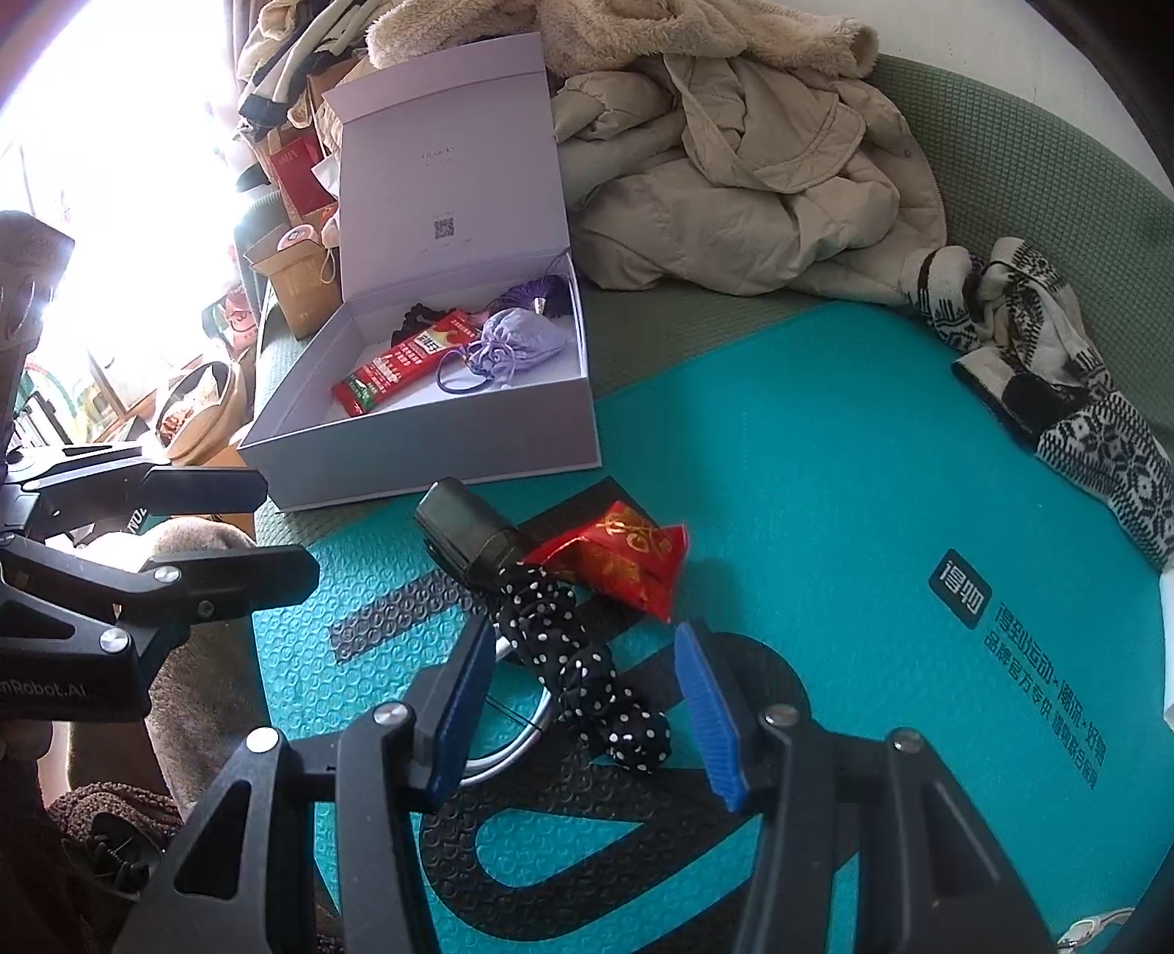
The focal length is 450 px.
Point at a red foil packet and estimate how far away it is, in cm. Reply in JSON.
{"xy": [624, 558], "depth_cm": 18.3}
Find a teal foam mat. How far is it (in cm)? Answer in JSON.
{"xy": [844, 470], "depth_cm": 23.7}
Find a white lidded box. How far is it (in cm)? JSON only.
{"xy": [434, 463], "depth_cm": 24.5}
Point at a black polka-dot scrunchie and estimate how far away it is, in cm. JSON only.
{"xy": [588, 668], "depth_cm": 15.6}
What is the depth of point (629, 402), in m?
0.294
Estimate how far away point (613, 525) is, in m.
0.188
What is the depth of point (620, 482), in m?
0.249
